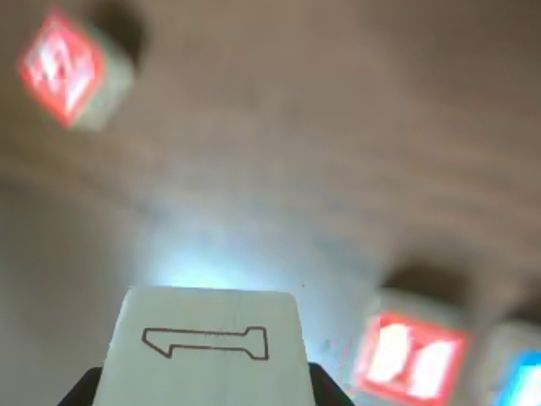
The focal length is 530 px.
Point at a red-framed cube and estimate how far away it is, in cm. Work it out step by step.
Pixel: (73, 64)
Opposite edges: (30, 44), (118, 103)
Span in pixels = sqrt((118 - 30)**2 + (103 - 44)**2) = 106 px
True span ~ 4.2 cm
Depth = focal length * true span / span in pixels = 530 * 4.2 / 106 = 21.0 cm
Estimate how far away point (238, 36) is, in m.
0.217
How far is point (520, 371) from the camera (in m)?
0.172
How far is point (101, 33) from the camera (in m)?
0.236
